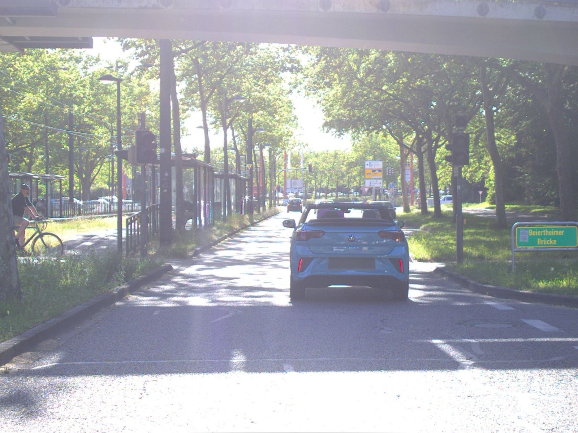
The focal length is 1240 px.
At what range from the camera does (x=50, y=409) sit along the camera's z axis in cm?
874

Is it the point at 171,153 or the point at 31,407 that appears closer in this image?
the point at 31,407

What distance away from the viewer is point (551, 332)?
13830 millimetres

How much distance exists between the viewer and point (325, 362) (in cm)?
1128

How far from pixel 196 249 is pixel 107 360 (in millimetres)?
19655

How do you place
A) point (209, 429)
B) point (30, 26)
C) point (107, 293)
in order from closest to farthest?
point (209, 429)
point (107, 293)
point (30, 26)

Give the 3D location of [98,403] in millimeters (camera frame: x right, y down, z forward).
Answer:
(-1379, 1348, 8956)

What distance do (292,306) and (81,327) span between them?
4004 millimetres

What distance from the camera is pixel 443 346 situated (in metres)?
12.6

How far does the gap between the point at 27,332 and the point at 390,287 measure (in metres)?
6.92

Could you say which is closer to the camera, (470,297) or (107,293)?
(107,293)

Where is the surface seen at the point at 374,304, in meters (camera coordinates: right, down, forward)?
(1.22, 1.25, 17.64)

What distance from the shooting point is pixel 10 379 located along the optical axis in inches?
406

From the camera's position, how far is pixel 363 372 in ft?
34.5

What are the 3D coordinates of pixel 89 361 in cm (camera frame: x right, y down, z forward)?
(-182, 132, 1133)

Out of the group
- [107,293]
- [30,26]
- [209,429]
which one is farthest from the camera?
[30,26]

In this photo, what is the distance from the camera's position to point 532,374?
10435 mm

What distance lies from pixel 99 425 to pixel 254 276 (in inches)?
610

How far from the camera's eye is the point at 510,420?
27.2 ft

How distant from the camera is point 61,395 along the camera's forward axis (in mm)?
9440

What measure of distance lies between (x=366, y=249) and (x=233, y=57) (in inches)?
1350

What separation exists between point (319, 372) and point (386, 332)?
3.23m

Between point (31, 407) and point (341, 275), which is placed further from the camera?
point (341, 275)
